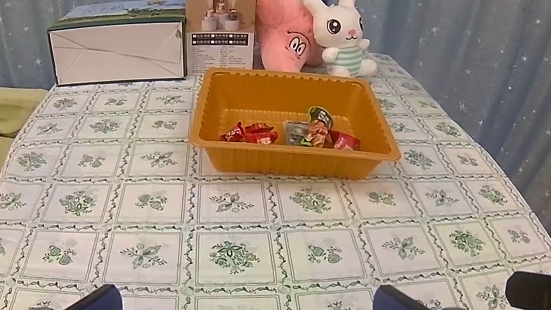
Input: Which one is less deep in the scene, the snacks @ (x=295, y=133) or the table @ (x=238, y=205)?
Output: table
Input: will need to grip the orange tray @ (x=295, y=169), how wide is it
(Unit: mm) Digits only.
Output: 271
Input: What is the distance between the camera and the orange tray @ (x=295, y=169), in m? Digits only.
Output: 0.501
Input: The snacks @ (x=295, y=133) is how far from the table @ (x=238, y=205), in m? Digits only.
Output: 0.150
